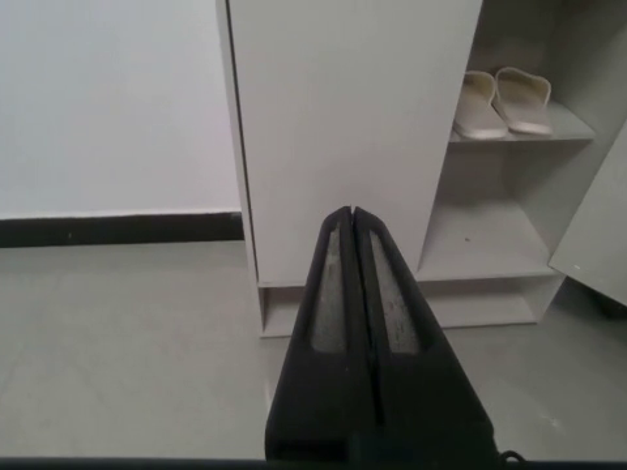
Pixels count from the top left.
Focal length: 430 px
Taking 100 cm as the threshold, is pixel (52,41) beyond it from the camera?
No
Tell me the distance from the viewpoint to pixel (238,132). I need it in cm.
43.5
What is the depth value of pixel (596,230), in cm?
57.4
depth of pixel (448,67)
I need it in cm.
42.2
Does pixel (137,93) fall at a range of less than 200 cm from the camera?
Yes
